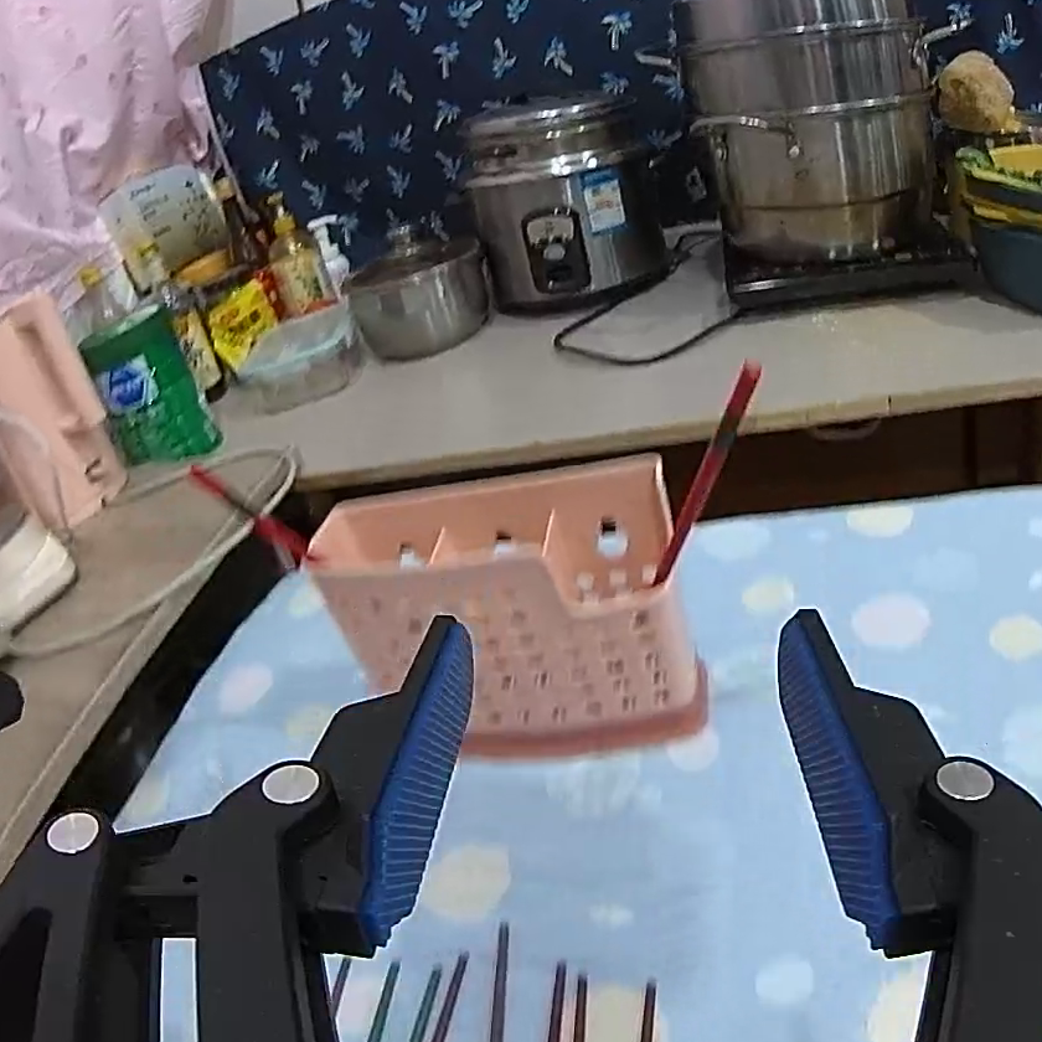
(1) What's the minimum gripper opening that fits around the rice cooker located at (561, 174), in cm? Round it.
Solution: Approx. 23 centimeters
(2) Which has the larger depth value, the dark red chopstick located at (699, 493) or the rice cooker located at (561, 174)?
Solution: The rice cooker
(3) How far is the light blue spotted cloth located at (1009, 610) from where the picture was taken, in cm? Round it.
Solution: Approx. 42 centimeters
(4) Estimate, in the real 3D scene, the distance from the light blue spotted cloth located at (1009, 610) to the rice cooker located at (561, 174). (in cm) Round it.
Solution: Approx. 68 centimeters
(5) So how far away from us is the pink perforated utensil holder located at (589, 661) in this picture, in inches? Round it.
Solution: Approx. 15 inches
